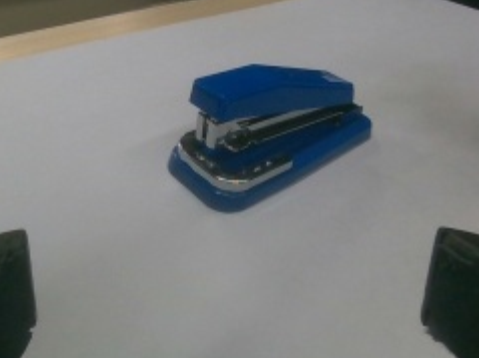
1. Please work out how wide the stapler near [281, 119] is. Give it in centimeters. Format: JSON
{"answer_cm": 6.9}
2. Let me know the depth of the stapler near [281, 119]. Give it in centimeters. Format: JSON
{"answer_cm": 24.4}
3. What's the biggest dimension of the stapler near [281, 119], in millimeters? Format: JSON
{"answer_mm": 113}
